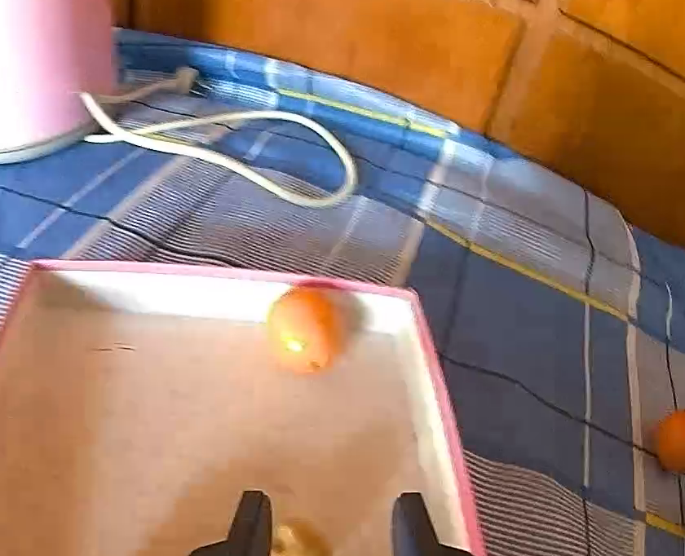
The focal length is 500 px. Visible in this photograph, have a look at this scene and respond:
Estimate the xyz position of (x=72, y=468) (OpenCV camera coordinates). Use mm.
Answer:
(-106, 70, 164)

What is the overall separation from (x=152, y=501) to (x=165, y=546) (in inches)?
0.73

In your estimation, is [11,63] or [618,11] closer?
[11,63]

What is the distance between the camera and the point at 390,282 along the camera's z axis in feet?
0.94

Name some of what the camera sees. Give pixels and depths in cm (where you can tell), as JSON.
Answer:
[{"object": "pink-rimmed tray", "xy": [432, 381], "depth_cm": 20.7}, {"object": "pink kettle", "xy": [11, 2], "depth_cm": 24.9}, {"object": "white cord", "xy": [296, 196]}, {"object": "orange-red fruit", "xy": [305, 330], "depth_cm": 21.1}]

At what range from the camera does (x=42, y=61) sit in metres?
0.29

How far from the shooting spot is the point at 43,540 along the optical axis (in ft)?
0.46

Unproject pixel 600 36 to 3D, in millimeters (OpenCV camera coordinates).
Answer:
(218, -219, 356)

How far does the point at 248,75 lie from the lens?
0.45 m

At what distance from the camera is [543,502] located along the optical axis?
203 millimetres

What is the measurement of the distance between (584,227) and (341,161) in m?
0.20

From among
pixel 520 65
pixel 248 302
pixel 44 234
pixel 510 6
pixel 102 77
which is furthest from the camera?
pixel 520 65

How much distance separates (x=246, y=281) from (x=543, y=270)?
21.8 cm

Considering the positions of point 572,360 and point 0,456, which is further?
point 572,360

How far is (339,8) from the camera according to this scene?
0.41 metres

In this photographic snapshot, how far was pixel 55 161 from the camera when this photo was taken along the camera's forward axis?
32.4 centimetres

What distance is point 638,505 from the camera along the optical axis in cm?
21.6

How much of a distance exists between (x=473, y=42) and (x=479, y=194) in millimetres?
145
